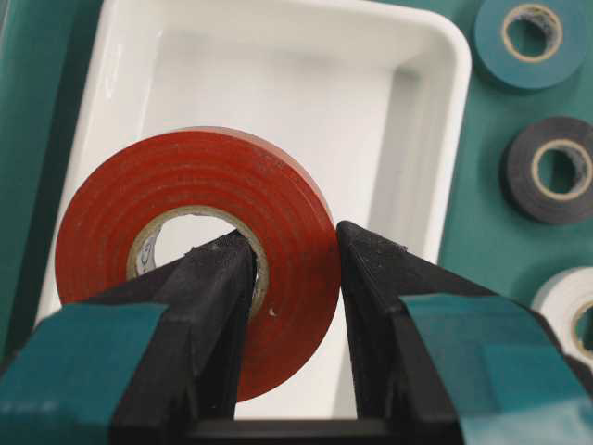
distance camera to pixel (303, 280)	0.15m
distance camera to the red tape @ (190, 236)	0.39m
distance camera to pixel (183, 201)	0.14m
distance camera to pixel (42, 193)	0.40m
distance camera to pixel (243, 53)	0.40m
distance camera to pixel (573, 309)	0.36m
